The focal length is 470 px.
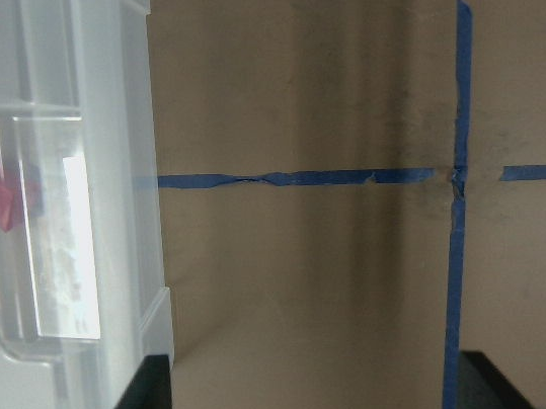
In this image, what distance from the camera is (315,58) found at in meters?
0.311

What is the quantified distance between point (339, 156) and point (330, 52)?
0.231 ft

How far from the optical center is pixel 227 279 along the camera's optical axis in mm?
350

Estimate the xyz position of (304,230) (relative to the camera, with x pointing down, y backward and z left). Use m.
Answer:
(0.019, -0.337, -0.023)

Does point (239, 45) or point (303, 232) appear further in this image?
point (303, 232)

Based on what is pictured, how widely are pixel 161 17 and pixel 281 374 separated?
273 mm

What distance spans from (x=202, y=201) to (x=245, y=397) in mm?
158

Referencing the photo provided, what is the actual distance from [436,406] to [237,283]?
0.178m

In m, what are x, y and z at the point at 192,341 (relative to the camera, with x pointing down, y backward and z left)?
(0.105, -0.362, 0.061)

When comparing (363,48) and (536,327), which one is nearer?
(363,48)

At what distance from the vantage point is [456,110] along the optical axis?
1.021 ft

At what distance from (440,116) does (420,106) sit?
0.015m

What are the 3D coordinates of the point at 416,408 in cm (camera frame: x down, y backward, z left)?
(15.6, -36.0, -11.0)

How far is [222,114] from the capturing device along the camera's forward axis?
32.4 cm

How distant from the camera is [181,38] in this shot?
0.316 meters

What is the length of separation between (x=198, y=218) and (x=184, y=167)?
38 mm

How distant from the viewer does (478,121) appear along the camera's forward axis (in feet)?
1.023

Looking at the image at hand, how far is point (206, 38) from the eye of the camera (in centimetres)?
31.4

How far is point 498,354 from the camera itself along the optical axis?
346 mm

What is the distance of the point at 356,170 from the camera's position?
32.5 cm

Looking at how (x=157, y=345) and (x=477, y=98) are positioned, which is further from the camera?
(x=157, y=345)
